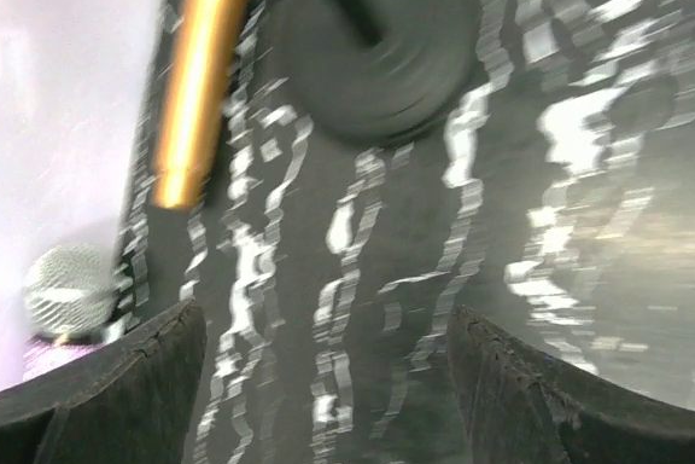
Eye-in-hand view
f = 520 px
If the robot picked up the round-based stand @ (378,90), it would carry it to the gold microphone @ (186,131) by moving it to the left in the frame.
From the jaws, the silver-headed microphone @ (69,282) is off to the left as seen in the photo.
In image terms, the vertical direction the silver-headed microphone @ (69,282) must move to reach the round-based stand @ (378,90) is up.
The way the gold microphone @ (186,131) must go, vertically in the frame, to land at the silver-headed microphone @ (69,282) is down.
